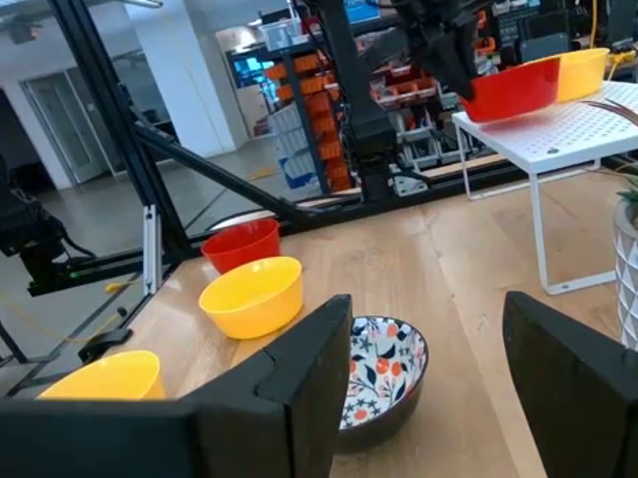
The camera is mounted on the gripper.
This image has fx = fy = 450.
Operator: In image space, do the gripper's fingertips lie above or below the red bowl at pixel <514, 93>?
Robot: In the image, the gripper's fingertips are below the red bowl at pixel <514, 93>.
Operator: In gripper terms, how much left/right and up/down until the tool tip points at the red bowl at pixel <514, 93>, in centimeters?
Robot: 13.0 cm right and 3.1 cm up, then it's aligned.
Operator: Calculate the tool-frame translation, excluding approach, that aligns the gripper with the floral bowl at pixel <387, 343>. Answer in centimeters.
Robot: To center the floral bowl at pixel <387, 343> on the tool axis, the gripper moves 0.7 cm left and 14.4 cm down.
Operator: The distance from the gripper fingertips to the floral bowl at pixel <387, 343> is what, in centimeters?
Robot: The fingertips are 24.4 cm from the floral bowl at pixel <387, 343>.
